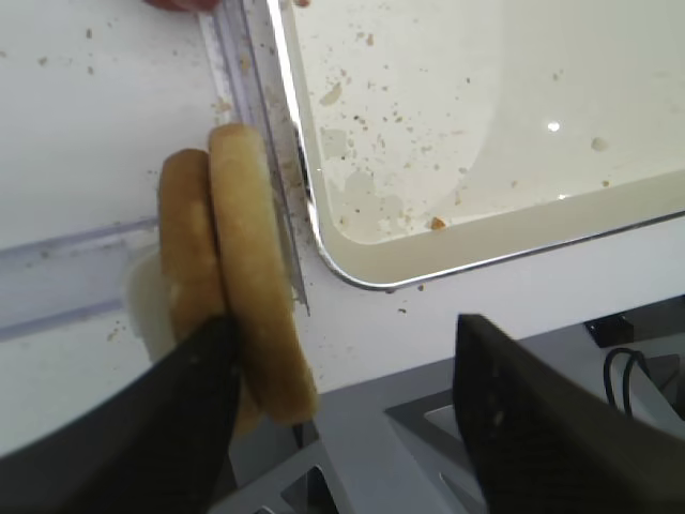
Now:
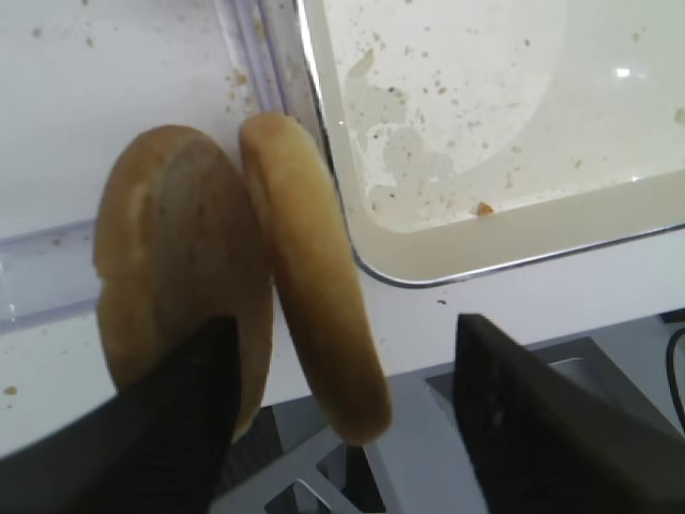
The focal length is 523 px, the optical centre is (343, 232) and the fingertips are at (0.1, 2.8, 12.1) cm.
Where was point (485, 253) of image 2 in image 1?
[438, 260]
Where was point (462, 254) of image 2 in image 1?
[418, 261]
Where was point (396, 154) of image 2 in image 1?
[361, 174]
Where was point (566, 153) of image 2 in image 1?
[505, 175]
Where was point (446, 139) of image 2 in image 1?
[404, 161]
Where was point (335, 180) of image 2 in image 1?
[309, 194]
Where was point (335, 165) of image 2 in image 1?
[310, 182]
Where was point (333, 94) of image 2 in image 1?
[306, 121]
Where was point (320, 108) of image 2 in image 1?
[298, 135]
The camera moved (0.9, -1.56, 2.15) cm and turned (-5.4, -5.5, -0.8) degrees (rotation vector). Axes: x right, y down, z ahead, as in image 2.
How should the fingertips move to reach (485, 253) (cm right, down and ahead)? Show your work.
Same point in image 1: (438, 260)
Lens distortion: small
With the camera's turn undone = (438, 260) rotated by (5.4, 5.5, 0.8) degrees = (491, 212)
Disparity in y = 212 − 253 = -41 px
Pixels from centre = 212 − 232 = -20 px
Depth = (focal length × move down − pixels from centre × move ahead) / disparity = (523 × (-1.56) − (-20) × 2.15) / (-41) = (-815.88 − (-43)) / (-41) = -772.88 / (-41) = 18.9 cm
Right of the camera = (x − centre x) × depth / focal length = (485 − 343) × 18.9 / 523 = 5.1 cm
Down from the camera = (y − centre y) × depth / focal length = (253 − 232) × 18.9 / 523 = 0.8 cm
From the fingertips = (right, down, depth) − fingertips = (5.1, 0.8, 18.9) − (0.1, 2.8, 12.1) = (5.0, -2.0, 6.8) cm
Between the fingers? no
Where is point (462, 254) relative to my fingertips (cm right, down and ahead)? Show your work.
Same point in image 1: (418, 261)
Lens distortion: small
With the camera's turn undone = (418, 261) rotated by (5.4, 5.5, 0.8) degrees = (470, 213)
Disparity in y = 213 − 254 = -41 px
Pixels from centre = 213 − 232 = -19 px
Depth = (focal length × move down − pixels from centre × move ahead) / disparity = (523 × (-1.56) − (-19) × 2.15) / (-41) = (-815.88 − (-40.85)) / (-41) = -775.03 / (-41) = 18.9 cm
Right of the camera = (x − centre x) × depth / focal length = (462 − 343) × 18.9 / 523 = 4.3 cm
Down from the camera = (y − centre y) × depth / focal length = (254 − 232) × 18.9 / 523 = 0.8 cm
From the fingertips = (right, down, depth) − fingertips = (4.3, 0.8, 18.9) − (0.1, 2.8, 12.1) = (4.2, -2.0, 6.8) cm
Between the fingers? no
